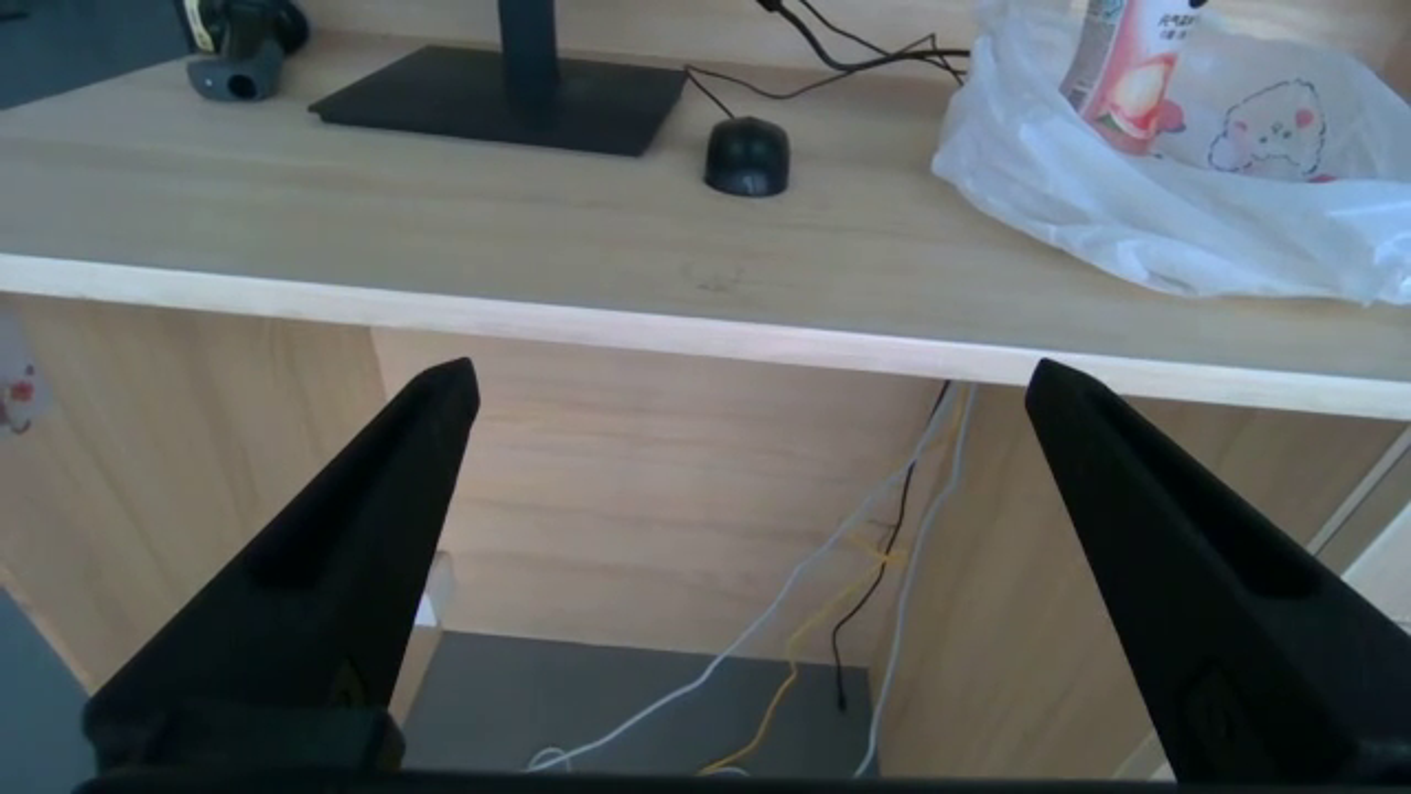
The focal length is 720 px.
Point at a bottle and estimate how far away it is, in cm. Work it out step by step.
Position in the image: (1118, 95)
Opposite edges: (1078, 45), (1170, 78)
Apparent span = √((1170 - 1078)² + (78 - 45)²) = 98 px
Real span ≈ 5.5 cm
Distance = focal length · real span / apparent span = 720 · 5.5 / 98 = 40.4 cm
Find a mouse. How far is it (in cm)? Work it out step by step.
Position in the image: (746, 153)
Opposite edges: (709, 153), (788, 161)
Apparent span = √((788 - 709)² + (161 - 153)²) = 79 px
Real span ≈ 4.6 cm
Distance = focal length · real span / apparent span = 720 · 4.6 / 79 = 41.9 cm
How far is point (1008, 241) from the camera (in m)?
0.39
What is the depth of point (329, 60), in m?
0.56
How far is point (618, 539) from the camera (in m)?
1.05
